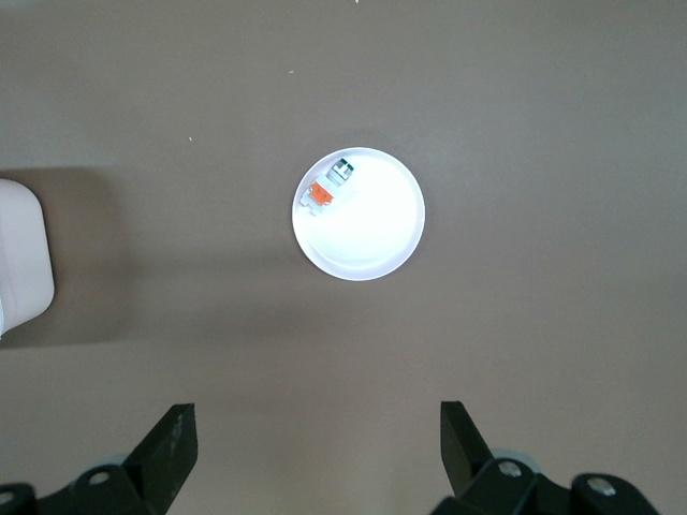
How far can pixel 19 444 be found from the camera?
0.638 meters

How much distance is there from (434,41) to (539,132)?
0.196m

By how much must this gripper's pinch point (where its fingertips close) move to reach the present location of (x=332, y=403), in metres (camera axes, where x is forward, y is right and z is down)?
(0.474, -0.011, 0.163)

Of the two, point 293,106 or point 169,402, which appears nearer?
point 293,106

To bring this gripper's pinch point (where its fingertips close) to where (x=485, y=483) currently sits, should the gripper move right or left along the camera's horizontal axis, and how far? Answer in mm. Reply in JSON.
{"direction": "right", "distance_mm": 45}

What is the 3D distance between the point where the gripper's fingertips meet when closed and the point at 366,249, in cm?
44.9

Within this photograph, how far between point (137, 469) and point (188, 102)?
0.561 meters

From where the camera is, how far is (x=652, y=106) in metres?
0.583

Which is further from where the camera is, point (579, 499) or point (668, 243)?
point (668, 243)

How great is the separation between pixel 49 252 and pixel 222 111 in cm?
32.6

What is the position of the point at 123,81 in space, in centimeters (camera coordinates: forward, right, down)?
(56.7, -30.6, -24.6)

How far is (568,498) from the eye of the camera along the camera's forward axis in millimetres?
98

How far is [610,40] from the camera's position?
570 millimetres

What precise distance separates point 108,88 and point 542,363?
0.746 meters

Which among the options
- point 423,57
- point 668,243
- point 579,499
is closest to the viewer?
point 579,499

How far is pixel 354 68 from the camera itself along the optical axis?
1.875ft

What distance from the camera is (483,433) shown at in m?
0.649

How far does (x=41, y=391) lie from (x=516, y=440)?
0.739m

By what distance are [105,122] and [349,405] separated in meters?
0.541

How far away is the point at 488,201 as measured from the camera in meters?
0.600

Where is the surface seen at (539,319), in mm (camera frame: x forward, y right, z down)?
(625, 292, 91)

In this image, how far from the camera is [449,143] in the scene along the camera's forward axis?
1.930 ft

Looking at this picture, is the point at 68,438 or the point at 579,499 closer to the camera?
the point at 579,499

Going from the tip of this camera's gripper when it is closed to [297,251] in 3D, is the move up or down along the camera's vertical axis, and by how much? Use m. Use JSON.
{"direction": "up", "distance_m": 0.071}

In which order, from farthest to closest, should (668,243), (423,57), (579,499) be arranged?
1. (668,243)
2. (423,57)
3. (579,499)

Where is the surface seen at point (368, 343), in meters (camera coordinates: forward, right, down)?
(0.626, 0.034, 0.127)

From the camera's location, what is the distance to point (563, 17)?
56.6 centimetres
